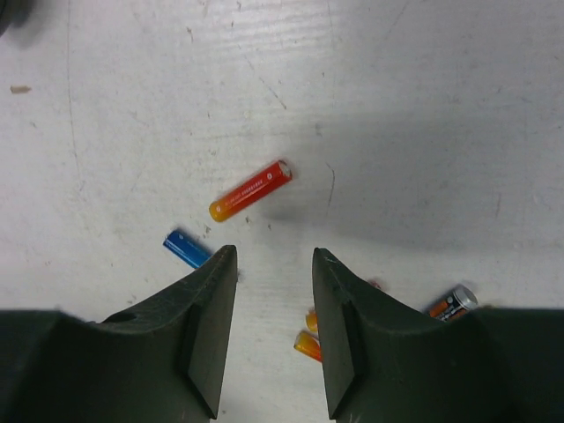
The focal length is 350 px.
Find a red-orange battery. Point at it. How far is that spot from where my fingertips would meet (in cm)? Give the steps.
Where the fingertips would meet: at (273, 254), depth ≈ 14.9 cm
Red-orange battery: at (273, 176), depth ≈ 14.7 cm
Forward = object depth - fingertip depth = 14.7 - 14.9 = -0.2 cm
Right of the fingertips ≈ 0.0 cm
Down from the fingertips ≈ -3.3 cm
Total distance = sqrt(forward^2 + right^2 + down^2) = sqrt((-0.2)^2 + 0.0^2 + (-3.3)^2) = 3.3 cm
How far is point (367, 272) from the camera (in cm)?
16.9
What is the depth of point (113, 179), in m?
0.178
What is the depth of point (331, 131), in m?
0.142
